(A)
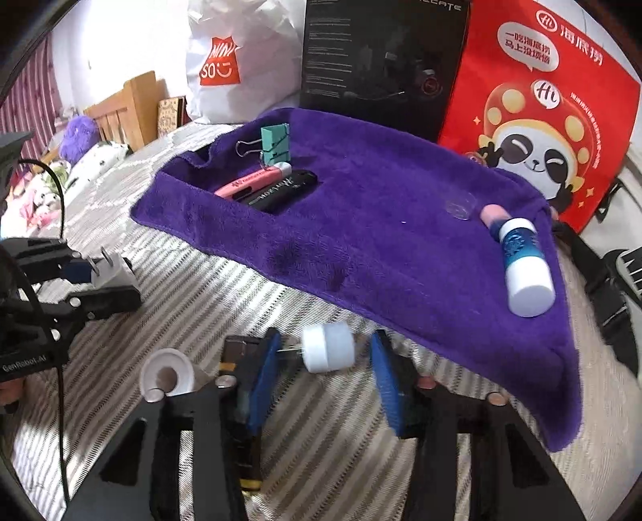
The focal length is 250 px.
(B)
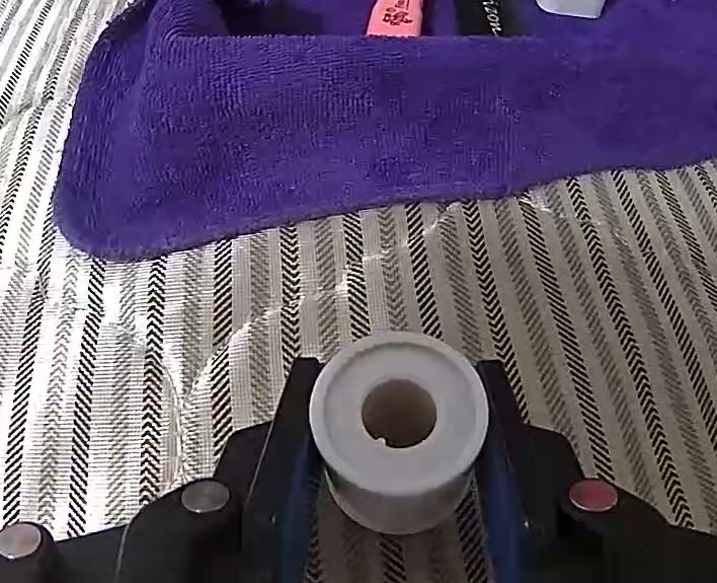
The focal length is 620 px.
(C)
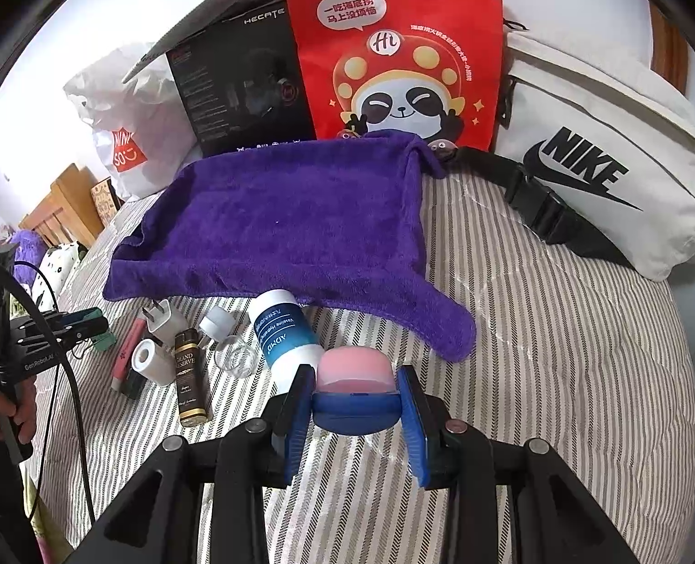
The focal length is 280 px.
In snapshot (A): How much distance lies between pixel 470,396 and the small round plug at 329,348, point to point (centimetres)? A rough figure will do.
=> About 9 cm
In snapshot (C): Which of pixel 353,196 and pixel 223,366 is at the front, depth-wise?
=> Pixel 223,366
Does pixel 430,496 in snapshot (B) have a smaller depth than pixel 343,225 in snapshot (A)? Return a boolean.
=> True
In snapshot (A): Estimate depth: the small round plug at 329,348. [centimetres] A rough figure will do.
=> About 10 cm
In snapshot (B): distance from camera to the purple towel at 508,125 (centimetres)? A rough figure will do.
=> About 15 cm
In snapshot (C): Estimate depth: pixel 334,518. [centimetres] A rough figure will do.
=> About 12 cm
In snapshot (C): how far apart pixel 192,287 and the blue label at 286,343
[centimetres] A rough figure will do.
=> About 13 cm
